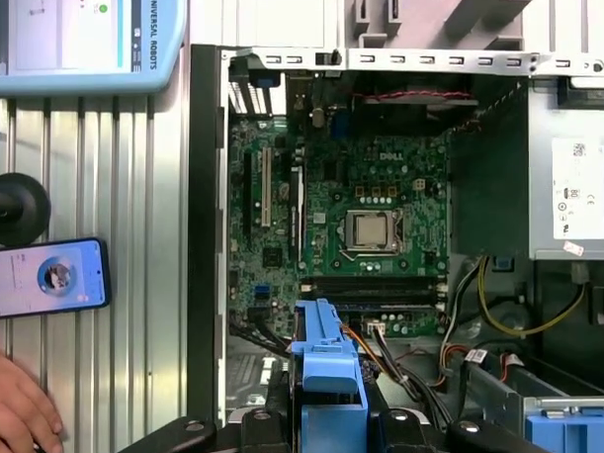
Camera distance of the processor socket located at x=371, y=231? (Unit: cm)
About 43.3 cm

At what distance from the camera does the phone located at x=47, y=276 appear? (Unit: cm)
About 42.9 cm

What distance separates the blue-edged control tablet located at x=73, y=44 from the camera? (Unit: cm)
About 42.5 cm

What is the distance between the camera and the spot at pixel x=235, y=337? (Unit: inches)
About 17.1 in

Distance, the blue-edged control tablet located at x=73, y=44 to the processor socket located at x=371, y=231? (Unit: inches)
About 15.1 in

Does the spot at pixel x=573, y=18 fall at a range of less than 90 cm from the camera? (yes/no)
Yes

